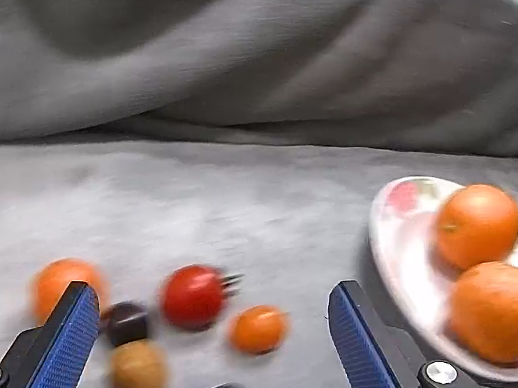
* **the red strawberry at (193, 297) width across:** 0.03 meters
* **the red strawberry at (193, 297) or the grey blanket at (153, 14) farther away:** the grey blanket
